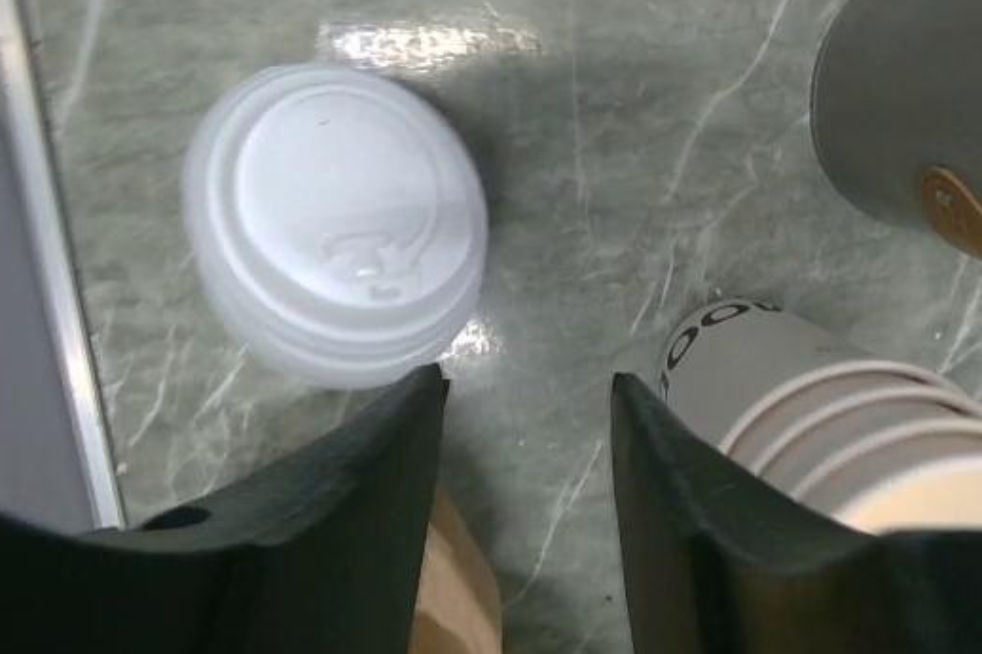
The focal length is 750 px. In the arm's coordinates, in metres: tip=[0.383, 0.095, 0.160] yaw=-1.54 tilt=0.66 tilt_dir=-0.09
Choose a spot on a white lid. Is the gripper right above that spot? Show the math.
White lid: at (336, 199)
Spot straight below the gripper: (509, 257)
Error right in the picture ≈ -0.055 m
Error up in the picture ≈ 0.028 m
Picture right, in the arm's axes = (cos(yaw), sin(yaw)) = (cos(-1.54), sin(-1.54)) = (0.031, -1.000)
Picture up, in the arm's axes = (-sin(yaw), cos(yaw)) = (1.000, 0.031)
Move = error right × picture right + error up × picture up = -0.055 × (0.031, -1.000) + 0.028 × (1.000, 0.031) = (0.026, 0.056) m
Goal = tip + move = (0.383, 0.095) + (0.026, 0.056) = (0.409, 0.151) m
Distance to move = √(0.026² + 0.056²) = 0.062 m
Lined up (within 0.02 m)? 0.062 ≥ 0.02, so no
